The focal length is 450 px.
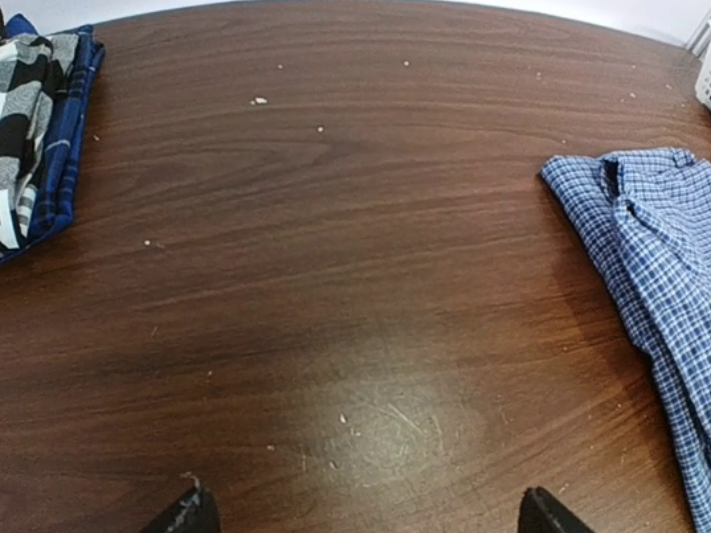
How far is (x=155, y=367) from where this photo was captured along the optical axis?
0.21 meters

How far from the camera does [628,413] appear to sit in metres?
0.23

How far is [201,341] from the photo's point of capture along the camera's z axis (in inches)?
8.78

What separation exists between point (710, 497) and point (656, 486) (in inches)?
1.66

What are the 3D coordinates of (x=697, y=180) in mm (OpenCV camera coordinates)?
(320, -85, 329)

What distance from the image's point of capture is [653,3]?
0.51 metres

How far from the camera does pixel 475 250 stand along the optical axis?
0.28m

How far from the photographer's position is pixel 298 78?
1.106 feet

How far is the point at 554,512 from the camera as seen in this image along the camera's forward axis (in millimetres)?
75

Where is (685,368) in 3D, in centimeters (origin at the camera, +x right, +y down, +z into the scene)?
(19.5, 5.8, 20.9)

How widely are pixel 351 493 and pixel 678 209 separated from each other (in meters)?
0.34

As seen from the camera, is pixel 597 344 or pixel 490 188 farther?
pixel 490 188

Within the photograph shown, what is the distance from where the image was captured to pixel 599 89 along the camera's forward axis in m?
0.41

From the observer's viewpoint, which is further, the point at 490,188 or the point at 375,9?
the point at 375,9

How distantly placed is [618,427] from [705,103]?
0.51 meters

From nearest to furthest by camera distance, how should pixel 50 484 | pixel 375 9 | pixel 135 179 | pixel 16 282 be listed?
1. pixel 50 484
2. pixel 16 282
3. pixel 135 179
4. pixel 375 9

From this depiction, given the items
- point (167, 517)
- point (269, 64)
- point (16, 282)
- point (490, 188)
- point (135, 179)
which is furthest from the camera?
point (269, 64)

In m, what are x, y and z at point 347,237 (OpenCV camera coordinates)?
(-0.005, -0.017, 0.267)

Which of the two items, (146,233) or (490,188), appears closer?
(146,233)

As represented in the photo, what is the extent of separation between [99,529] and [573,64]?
57.8cm

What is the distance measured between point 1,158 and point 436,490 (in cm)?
29.9

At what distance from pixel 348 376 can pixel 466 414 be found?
0.217ft

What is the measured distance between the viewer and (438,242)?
0.28 metres
